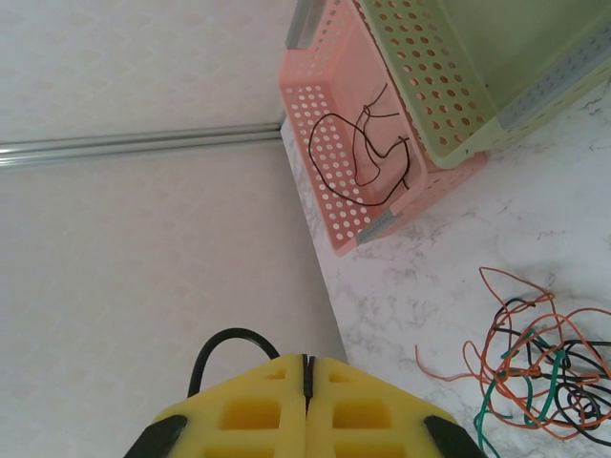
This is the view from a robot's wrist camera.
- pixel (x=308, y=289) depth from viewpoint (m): 0.79
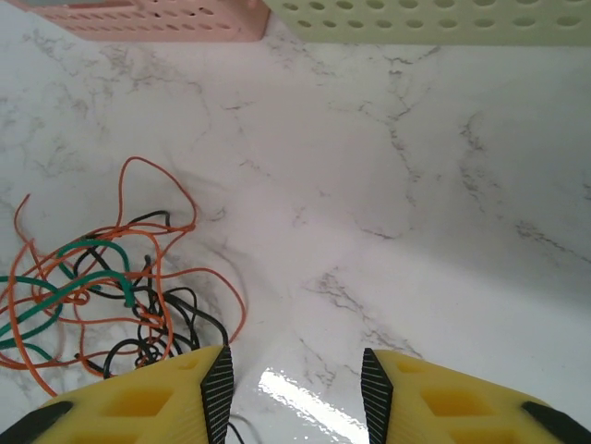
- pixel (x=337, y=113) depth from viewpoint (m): 0.20
